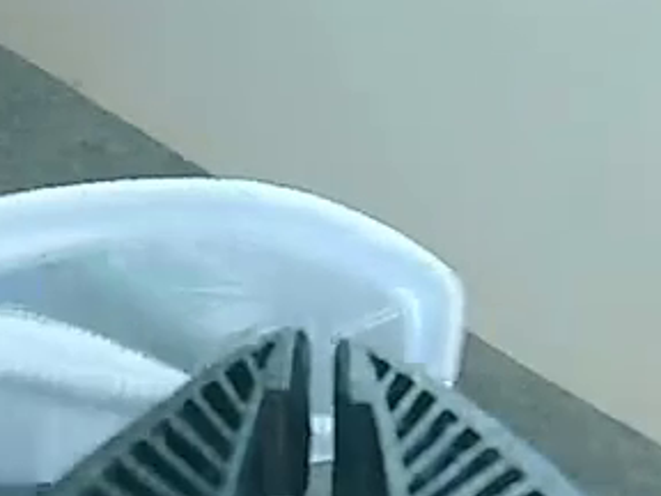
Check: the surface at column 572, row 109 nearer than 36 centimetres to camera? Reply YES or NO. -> NO
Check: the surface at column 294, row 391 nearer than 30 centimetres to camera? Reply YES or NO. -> YES
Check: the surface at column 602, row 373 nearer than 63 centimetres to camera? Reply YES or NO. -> YES
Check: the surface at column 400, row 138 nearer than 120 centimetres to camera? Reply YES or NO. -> YES
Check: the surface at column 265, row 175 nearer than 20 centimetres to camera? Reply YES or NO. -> NO
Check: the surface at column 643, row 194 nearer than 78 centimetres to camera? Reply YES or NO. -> YES
